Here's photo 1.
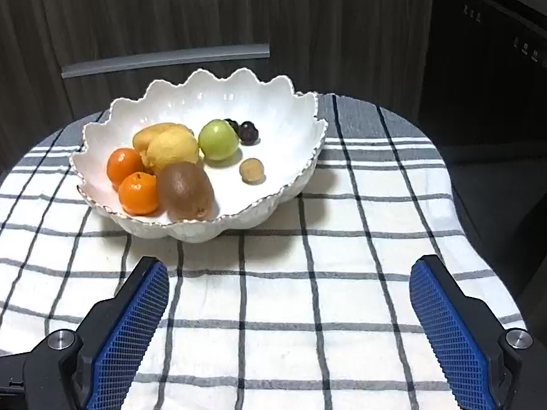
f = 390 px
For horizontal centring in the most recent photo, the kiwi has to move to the right.
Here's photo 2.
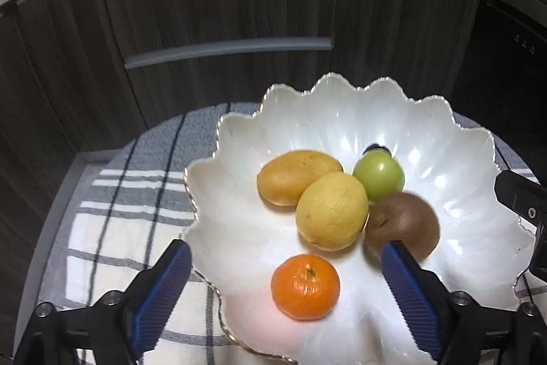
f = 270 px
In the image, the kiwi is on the right.
